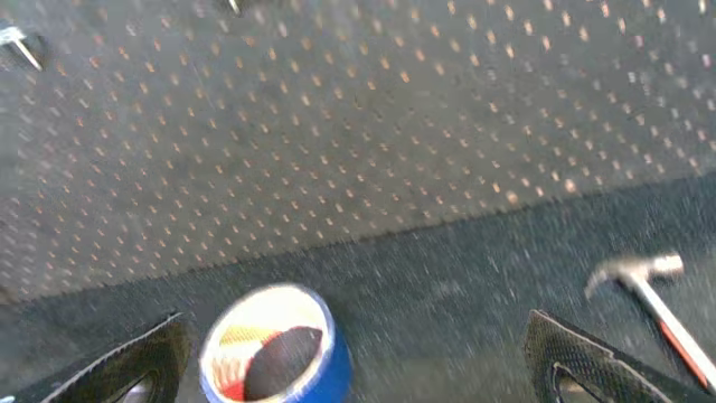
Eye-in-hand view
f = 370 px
<question>Trimming the image from the top edge downward, which of the blue tape roll at pixel (319, 386) or the hammer at pixel (632, 270) stays visible longer?</question>
<answer>the blue tape roll</answer>
<question>Suppose you stand behind the camera facing the same way. Which shoulder, left or right, is the hammer at pixel (632, 270) closer to?</question>
<answer>right</answer>
<question>When the hammer at pixel (632, 270) is pulled away from the blue tape roll at pixel (319, 386), which side of the hammer at pixel (632, 270) goes last, right or left?</question>
<answer>left</answer>
